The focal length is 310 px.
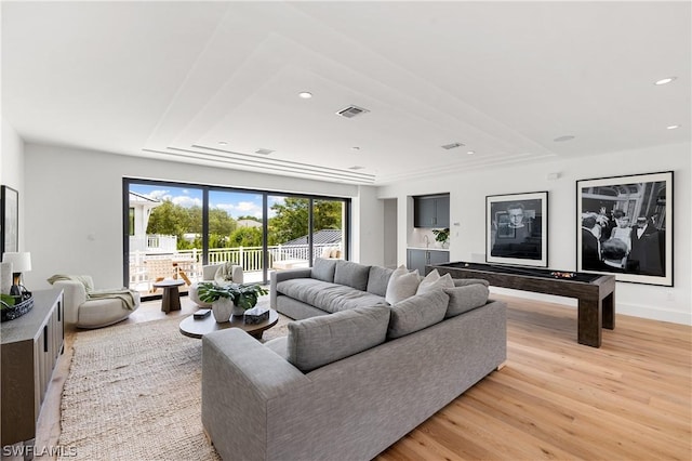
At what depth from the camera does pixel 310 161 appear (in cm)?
554

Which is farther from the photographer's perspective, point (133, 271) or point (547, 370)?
point (133, 271)

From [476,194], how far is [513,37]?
481cm

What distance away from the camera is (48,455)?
1743mm

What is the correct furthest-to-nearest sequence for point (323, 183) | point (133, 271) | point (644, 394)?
point (323, 183), point (133, 271), point (644, 394)

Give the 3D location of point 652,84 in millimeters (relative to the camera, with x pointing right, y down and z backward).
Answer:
(2512, -1192, -2527)

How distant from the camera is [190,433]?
1921 mm

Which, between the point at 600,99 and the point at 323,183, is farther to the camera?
the point at 323,183

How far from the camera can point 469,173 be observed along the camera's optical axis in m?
6.45

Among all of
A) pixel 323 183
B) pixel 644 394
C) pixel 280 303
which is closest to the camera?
pixel 644 394

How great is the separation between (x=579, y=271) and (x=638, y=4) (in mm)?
4553

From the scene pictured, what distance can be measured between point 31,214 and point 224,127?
316cm

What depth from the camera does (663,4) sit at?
5.30ft

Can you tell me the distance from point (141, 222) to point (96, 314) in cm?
199

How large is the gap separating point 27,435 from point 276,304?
3033 millimetres

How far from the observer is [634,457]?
1.77 metres

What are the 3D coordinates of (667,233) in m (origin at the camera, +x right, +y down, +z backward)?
(4.45, 0.04, -4.26)

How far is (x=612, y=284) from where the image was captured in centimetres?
380

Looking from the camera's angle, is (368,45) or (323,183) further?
(323,183)

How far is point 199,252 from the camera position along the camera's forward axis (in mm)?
5805

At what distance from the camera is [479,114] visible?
3.25 metres

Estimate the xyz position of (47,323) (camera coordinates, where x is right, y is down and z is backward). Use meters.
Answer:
(-2.08, 0.64, -2.14)

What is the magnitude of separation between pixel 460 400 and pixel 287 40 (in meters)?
2.80
